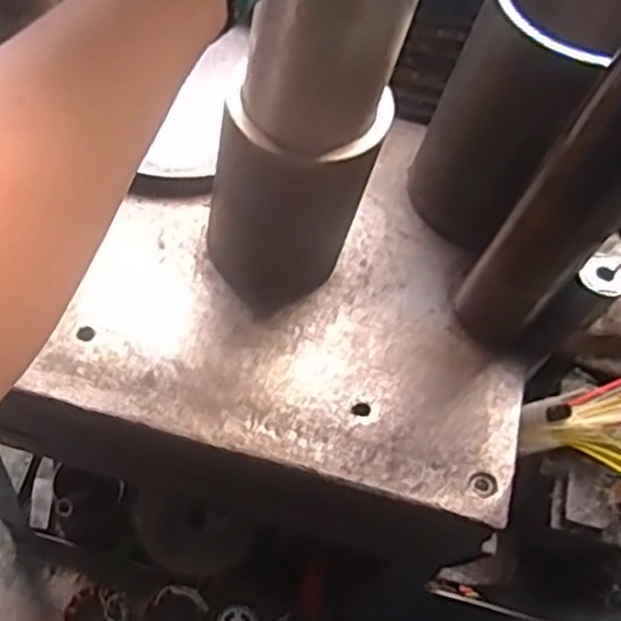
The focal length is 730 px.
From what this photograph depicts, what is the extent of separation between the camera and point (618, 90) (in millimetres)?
481

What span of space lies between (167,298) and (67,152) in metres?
0.336

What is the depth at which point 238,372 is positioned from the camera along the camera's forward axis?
0.578 metres

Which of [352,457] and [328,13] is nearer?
[328,13]

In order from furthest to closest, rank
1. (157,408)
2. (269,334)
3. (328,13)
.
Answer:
(269,334) > (157,408) > (328,13)

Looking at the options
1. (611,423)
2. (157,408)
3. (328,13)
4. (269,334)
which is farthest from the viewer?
(611,423)

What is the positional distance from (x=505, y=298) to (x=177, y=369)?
259 millimetres

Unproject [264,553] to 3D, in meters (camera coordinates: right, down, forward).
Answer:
(-0.059, 0.319, 0.931)

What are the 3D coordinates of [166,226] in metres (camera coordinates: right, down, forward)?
(-0.127, -0.071, 0.644)

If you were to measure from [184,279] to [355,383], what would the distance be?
6.50 inches

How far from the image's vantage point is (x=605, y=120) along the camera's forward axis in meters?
0.492

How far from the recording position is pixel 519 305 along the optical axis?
0.619 meters

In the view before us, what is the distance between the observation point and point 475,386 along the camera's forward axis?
617 millimetres

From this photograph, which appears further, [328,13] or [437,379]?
[437,379]

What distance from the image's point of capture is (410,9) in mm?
466

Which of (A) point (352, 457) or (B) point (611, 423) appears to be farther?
(B) point (611, 423)

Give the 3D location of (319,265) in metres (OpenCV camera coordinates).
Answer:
(0.003, -0.033, 0.626)

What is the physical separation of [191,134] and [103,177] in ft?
1.258

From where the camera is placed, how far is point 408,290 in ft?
2.151

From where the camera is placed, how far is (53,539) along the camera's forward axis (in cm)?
85.8

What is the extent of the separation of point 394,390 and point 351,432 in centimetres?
5.1

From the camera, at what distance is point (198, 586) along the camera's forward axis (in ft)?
2.810

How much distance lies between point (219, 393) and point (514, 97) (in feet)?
0.967
